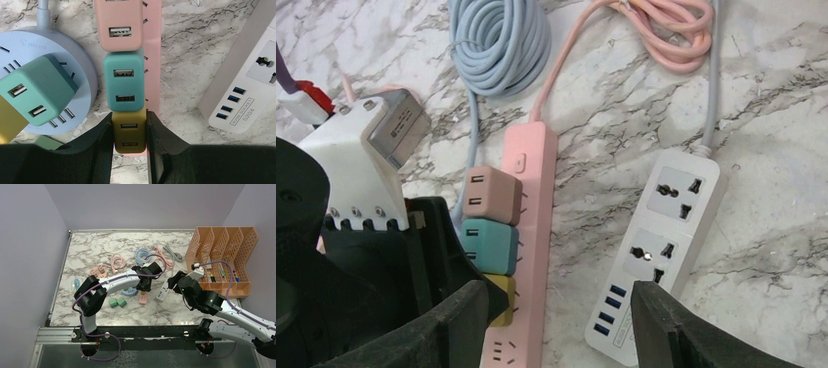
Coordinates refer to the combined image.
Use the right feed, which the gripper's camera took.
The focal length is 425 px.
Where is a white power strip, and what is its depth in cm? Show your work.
Position in the image: (661, 244)
Endpoints: (614, 360), (697, 156)
Span in the image = sqrt((697 - 614)**2 + (360 - 156)**2) = 220 px
Real span ~ 15.8 cm
Distance from the camera = focal length * real span / span in the image = 425 * 15.8 / 220 = 30.5 cm
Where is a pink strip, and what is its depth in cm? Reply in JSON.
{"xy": [520, 343], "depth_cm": 34.7}
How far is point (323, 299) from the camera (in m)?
0.185
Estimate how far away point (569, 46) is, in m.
0.399
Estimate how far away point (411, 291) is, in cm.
23.1
